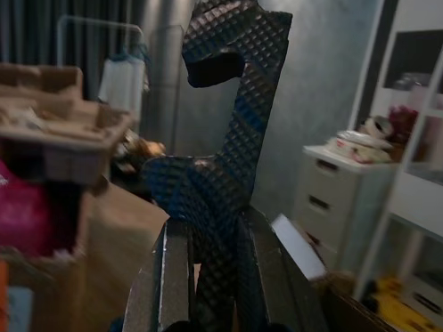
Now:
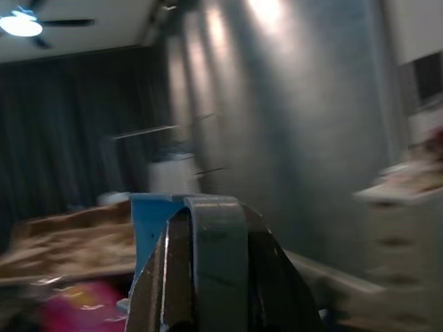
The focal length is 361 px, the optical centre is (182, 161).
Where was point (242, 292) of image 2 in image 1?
on the gripper
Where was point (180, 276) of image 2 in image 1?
on the gripper
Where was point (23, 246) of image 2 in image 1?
out of view
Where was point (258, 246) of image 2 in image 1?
on the gripper
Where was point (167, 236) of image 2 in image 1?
on the gripper
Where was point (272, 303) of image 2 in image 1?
on the gripper
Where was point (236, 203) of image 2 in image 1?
on the gripper
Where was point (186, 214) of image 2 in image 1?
on the gripper
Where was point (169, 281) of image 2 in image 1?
on the gripper
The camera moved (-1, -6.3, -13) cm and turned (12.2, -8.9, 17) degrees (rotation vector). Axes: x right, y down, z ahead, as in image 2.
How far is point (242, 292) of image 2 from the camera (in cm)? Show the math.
In image 1: it moves with the camera, so can't triangulate
Depth ≈ 7.2 cm
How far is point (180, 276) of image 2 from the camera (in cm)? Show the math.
In image 1: it moves with the camera, so can't triangulate
Depth ≈ 7.3 cm
